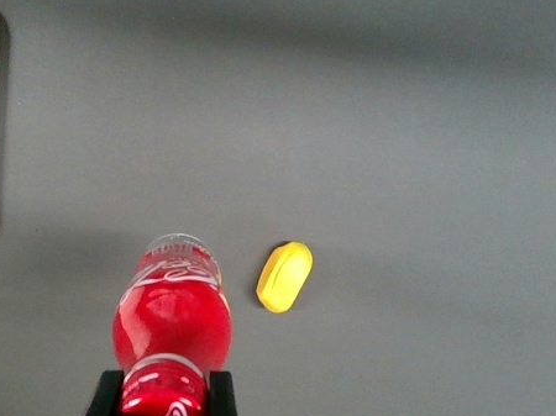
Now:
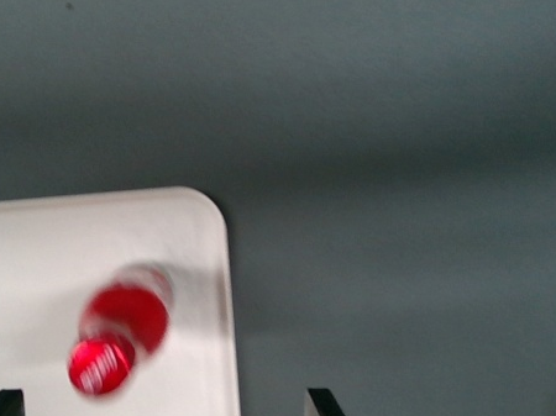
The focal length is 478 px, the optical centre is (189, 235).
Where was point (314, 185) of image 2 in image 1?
[76, 19]
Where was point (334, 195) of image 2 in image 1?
[90, 30]
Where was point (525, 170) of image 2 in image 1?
[242, 45]
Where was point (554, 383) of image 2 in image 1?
[230, 212]
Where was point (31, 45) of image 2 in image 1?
out of view
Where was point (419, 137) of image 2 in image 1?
out of view
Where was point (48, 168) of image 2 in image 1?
out of view
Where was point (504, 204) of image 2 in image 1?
[221, 68]
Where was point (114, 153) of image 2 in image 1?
out of view
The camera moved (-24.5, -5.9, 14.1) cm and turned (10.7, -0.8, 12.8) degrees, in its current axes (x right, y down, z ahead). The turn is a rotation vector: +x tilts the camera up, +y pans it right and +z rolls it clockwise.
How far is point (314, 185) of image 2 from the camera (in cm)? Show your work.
Same point in image 1: (76, 19)
Lens distortion: small
Corrected for the turn = (76, 19) rotated by (-10.7, 0.8, -12.8) degrees = (57, 146)
Shift in x = 57 - 314 = -257 px
Pixels from centre = 57 - 189 = -132 px
Depth = (focal length * move right - pixels from centre * move ahead) / shift = (478 * (-24.5) - (-132) * 14.1) / (-257) = (-11711 - (-1861.2)) / (-257) = -9849.8 / (-257) = 38.3 cm
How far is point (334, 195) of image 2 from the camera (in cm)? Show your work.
Same point in image 1: (90, 30)
Lens distortion: small
Corrected for the turn = (90, 30) rotated by (-10.7, 0.8, -12.8) degrees = (71, 153)
Shift in x = 71 - 334 = -263 px
Pixels from centre = 71 - 189 = -118 px
Depth = (focal length * move right - pixels from centre * move ahead) / shift = (478 * (-24.5) - (-118) * 14.1) / (-263) = (-11711 - (-1663.8)) / (-263) = -10047.2 / (-263) = 38.2 cm
